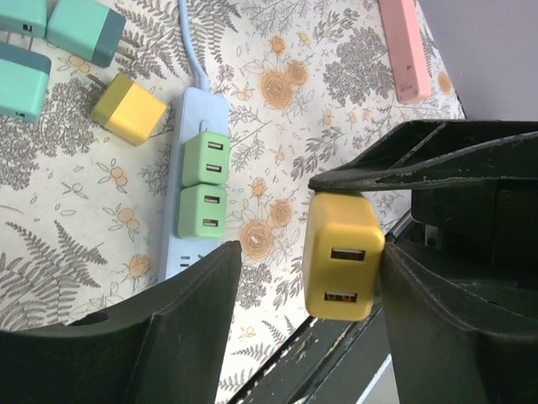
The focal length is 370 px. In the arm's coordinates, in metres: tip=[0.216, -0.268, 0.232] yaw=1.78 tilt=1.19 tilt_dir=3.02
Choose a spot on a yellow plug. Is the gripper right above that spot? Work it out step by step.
Yellow plug: pixel (344, 236)
Where the gripper would land: (309, 247)
Offset right in the image ~ -0.003 m
Offset up in the image ~ 0.003 m
Image right, in the arm's axes = (cos(yaw), sin(yaw)) = (cos(1.78), sin(1.78)) = (-0.208, 0.978)
Image up, in the arm's axes = (-sin(yaw), cos(yaw)) = (-0.978, -0.208)
Move = offset right * image right + offset up * image up = -0.003 * (-0.208, 0.978) + 0.003 * (-0.978, -0.208) = (-0.002, -0.004) m
New position = tip + move = (0.216, -0.268) + (-0.002, -0.004) = (0.214, -0.272) m
Distance to move = sqrt((-0.002)**2 + (-0.004)**2) = 0.004 m
Lined up (within 0.02 m)? 0.004 < 0.02, so yes
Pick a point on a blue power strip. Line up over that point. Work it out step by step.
Blue power strip: pixel (202, 108)
Where the gripper would land: (309, 247)
Offset right in the image ~ 0.025 m, after correcting for the viewing angle (in raw pixels, the point is left of the landing spot)
Offset up in the image ~ 0.136 m
Image right, in the arm's axes = (cos(yaw), sin(yaw)) = (cos(1.78), sin(1.78)) = (-0.208, 0.978)
Image up, in the arm's axes = (-sin(yaw), cos(yaw)) = (-0.978, -0.208)
Move = offset right * image right + offset up * image up = 0.025 * (-0.208, 0.978) + 0.136 * (-0.978, -0.208) = (-0.138, -0.004) m
New position = tip + move = (0.216, -0.268) + (-0.138, -0.004) = (0.078, -0.272) m
Distance to move = sqrt((-0.138)**2 + (-0.004)**2) = 0.138 m
Lined up to begin with (within 0.02 m)? 0.138 >= 0.02, so no
